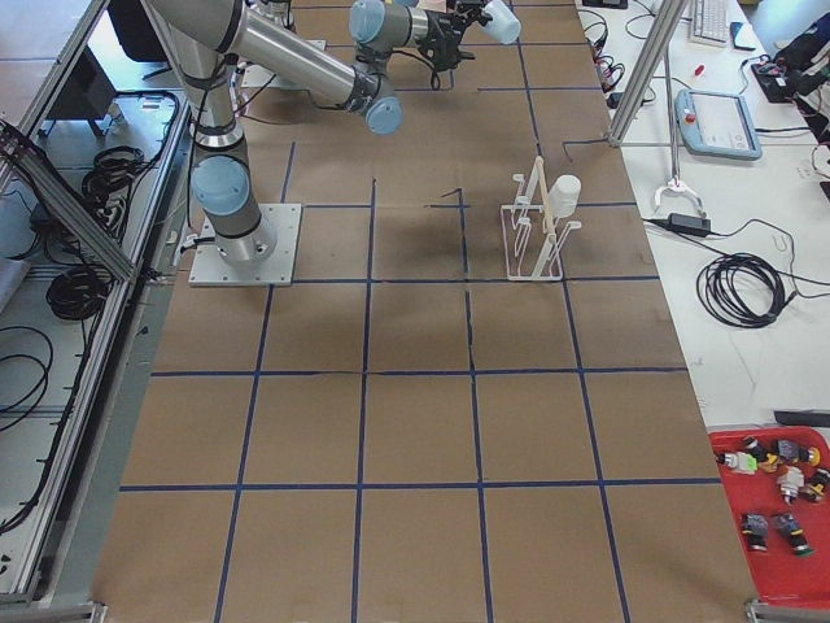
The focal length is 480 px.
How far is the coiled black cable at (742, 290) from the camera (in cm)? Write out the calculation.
Real size ≈ 21.5 cm
Opposite edges: (698, 290), (786, 290)
Apparent size = 786 - 698 = 88 px
Distance = focal length * real size / apparent size = 480 * 21.5 / 88 = 117.3 cm
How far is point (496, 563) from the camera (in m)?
0.876
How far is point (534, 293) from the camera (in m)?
1.156
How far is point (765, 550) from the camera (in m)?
0.924
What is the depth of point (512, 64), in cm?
160.7
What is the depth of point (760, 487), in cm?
99.9
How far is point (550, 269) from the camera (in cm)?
118.7
